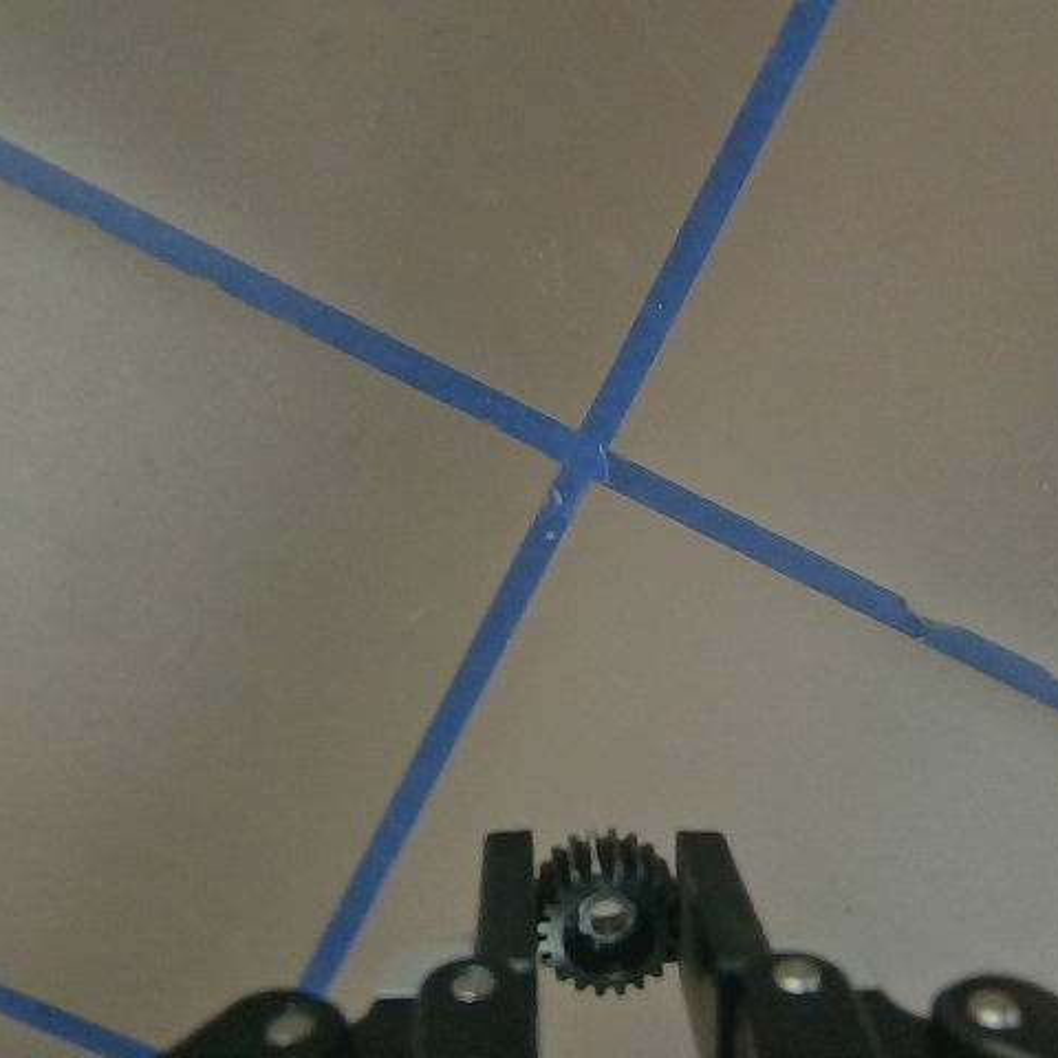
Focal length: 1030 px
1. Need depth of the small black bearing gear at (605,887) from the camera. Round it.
The depth is 14 centimeters.
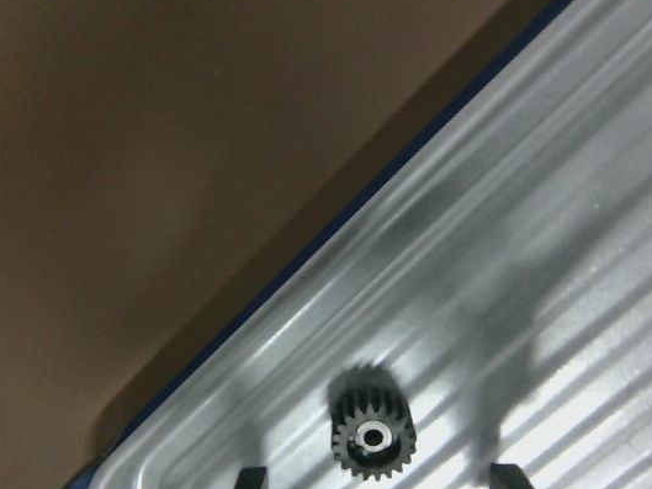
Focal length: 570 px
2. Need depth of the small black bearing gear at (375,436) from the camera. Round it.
The depth is 15 centimeters.
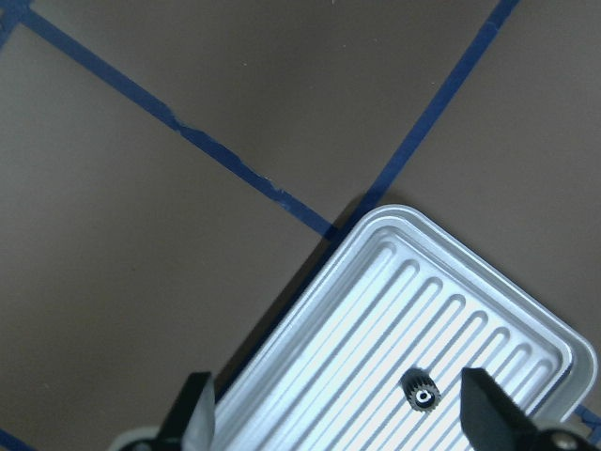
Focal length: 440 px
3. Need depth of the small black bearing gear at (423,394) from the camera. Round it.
The depth is 30 centimeters.
